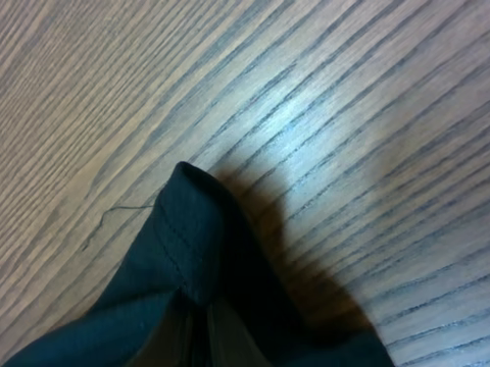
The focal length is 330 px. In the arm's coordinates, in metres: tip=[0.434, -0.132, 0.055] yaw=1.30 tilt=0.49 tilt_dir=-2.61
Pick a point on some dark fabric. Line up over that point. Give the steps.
Dark fabric: at (194, 260)
Going straight down, the gripper lands at: (245, 249)
Offset right in the image ≈ -0.021 m
Offset up in the image ≈ -0.005 m
Image right, in the arm's axes = (cos(yaw), sin(yaw)) = (cos(1.30), sin(1.30)) = (0.267, 0.964)
Image up, in the arm's axes = (-sin(yaw), cos(yaw)) = (-0.964, 0.267)
Move = offset right × image right + offset up × image up = -0.021 × (0.267, 0.964) + (-0.005) × (-0.964, 0.267) = (-0.001, -0.022) m
Goal = tip + move = (0.434, -0.132) + (-0.001, -0.022) = (0.433, -0.154) m
Distance to move = √((-0.001)² + (-0.022)²) = 0.022 m
Already lined up (within 0.02 m)? 0.022 ≥ 0.02, so no
